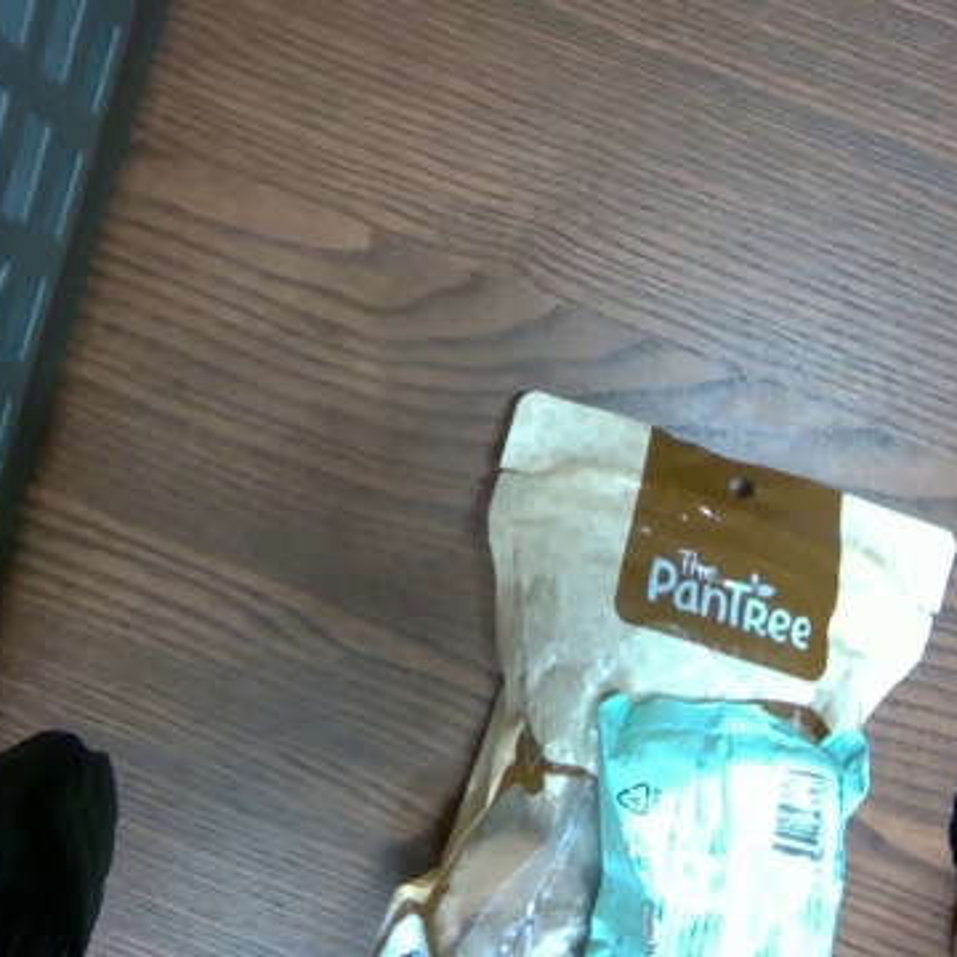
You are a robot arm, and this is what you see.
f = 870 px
Query: Suppose a robot drags the barcode a little to the right. Relative to the image, is that away from the centre or toward the centre?
[1] away from the centre [2] toward the centre
Result: 1
Query: Is the strip of image to the left of the barcode wider than the strip to its right?
[1] yes [2] no
Result: 1
